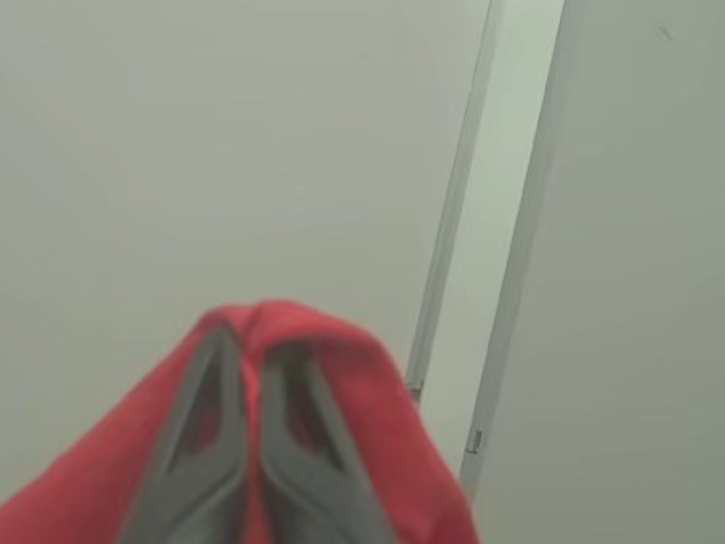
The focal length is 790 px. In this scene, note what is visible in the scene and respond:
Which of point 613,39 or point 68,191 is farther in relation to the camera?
point 613,39

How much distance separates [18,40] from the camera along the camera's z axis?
1.856ft

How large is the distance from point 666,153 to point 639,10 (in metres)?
0.160

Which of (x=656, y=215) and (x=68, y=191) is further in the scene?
(x=656, y=215)

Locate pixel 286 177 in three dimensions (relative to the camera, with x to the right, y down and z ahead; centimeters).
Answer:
(-8.3, -10.2, 86.4)

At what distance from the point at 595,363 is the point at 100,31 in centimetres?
61.7

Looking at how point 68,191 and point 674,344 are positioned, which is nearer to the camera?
point 68,191

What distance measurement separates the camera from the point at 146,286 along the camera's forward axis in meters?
0.725

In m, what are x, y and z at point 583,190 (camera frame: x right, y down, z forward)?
(0.240, -0.090, 0.910)

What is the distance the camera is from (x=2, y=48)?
0.558 m

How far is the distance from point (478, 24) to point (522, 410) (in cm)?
54.6

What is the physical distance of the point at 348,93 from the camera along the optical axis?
3.055 feet

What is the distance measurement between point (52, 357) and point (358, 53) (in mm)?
498

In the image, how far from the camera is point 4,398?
2.034 ft

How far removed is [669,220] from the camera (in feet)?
2.885

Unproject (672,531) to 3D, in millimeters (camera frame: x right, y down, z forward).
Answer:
(317, 269, 875)

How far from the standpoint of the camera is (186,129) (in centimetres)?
72.8

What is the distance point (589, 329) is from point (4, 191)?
623 mm

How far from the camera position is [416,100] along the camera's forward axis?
105.4 cm

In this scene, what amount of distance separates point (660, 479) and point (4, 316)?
0.676 m

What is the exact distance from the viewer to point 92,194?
65.2cm
